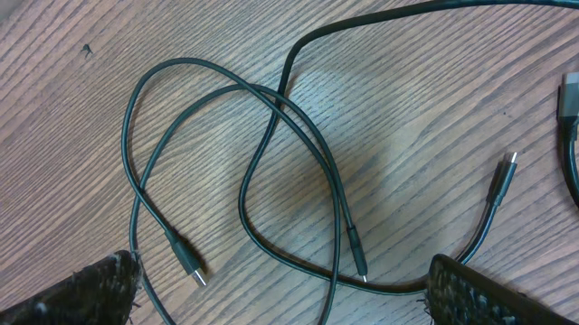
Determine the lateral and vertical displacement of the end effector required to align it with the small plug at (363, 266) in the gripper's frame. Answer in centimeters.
right by 5.3 cm, down by 8.1 cm
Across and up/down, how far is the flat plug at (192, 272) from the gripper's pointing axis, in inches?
left by 2.8 in, down by 3.7 in
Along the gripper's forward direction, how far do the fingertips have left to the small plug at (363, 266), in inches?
3.3 in
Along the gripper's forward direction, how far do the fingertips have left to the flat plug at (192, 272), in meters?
0.090 m
